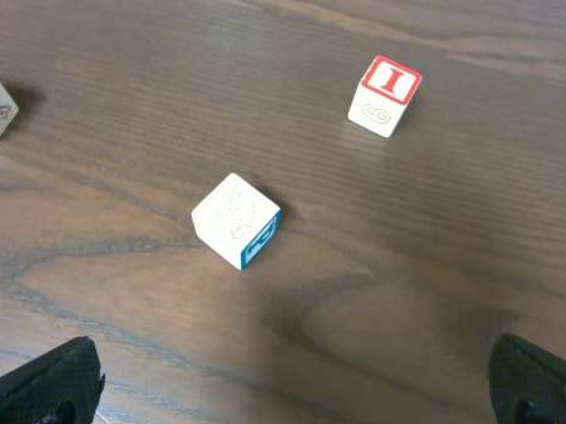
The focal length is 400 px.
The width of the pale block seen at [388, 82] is 3 centimetres.
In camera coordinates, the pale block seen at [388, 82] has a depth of 23 centimetres.
